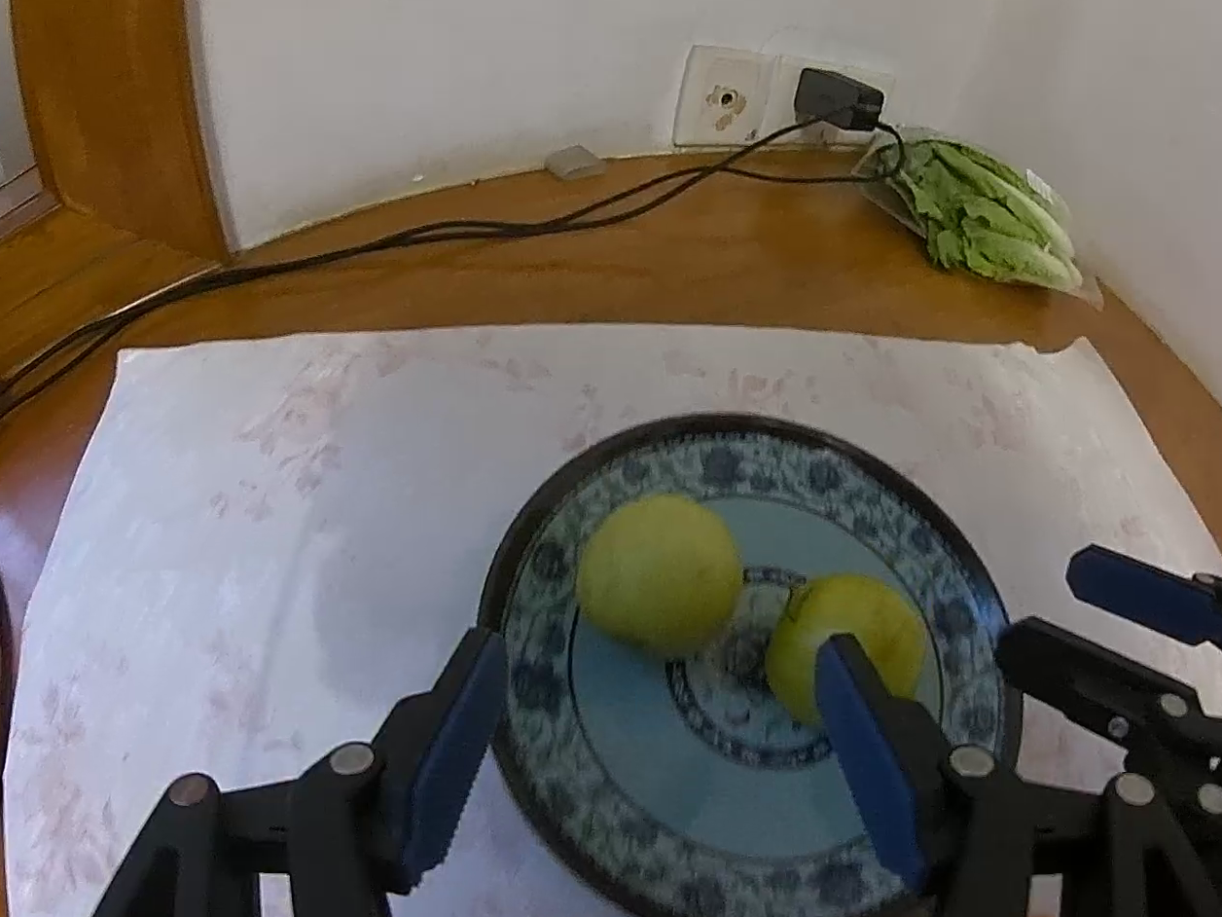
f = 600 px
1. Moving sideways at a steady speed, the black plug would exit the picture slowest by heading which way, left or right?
Left.
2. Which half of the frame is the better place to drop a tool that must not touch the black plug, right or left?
Left.
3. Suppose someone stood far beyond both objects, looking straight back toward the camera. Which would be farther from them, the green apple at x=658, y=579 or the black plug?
The green apple.
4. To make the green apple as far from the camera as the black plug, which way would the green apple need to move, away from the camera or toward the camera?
Away from the camera.
